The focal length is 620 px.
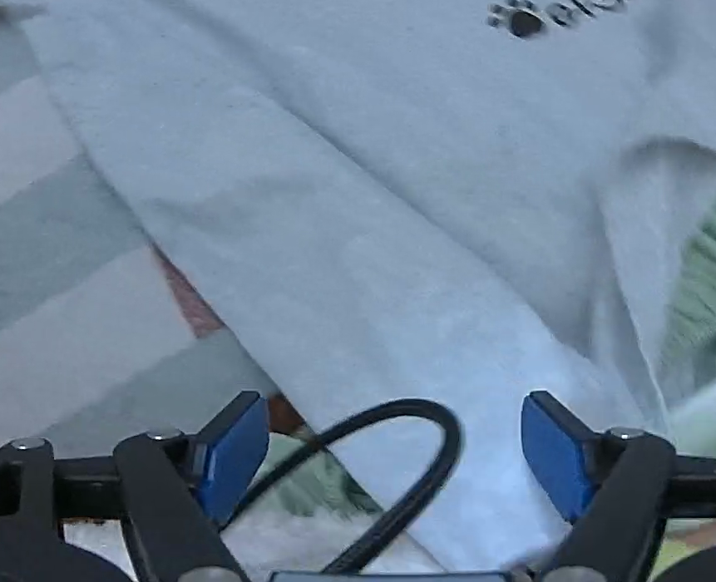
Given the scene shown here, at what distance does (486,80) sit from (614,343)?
0.478ft

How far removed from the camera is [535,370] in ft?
0.82

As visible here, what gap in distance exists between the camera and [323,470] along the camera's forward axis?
24.4 centimetres

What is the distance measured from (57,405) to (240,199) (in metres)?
0.12

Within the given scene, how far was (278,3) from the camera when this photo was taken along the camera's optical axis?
0.31m

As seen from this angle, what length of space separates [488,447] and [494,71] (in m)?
0.19

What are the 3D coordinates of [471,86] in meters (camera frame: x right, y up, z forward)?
(0.056, 0.103, 0.298)

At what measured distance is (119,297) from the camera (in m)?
0.26

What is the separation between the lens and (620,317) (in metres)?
0.26

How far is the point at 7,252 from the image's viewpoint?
266 mm

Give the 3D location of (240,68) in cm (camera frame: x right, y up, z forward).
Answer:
(-5.9, 11.0, 29.1)

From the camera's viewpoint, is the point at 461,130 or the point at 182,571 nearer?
the point at 182,571

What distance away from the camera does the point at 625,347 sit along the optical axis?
10.25 inches

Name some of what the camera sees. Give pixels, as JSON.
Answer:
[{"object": "black cable", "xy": [434, 476]}]

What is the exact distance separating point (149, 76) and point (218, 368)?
0.503 feet

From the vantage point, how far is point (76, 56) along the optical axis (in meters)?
0.30

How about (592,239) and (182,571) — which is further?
(592,239)
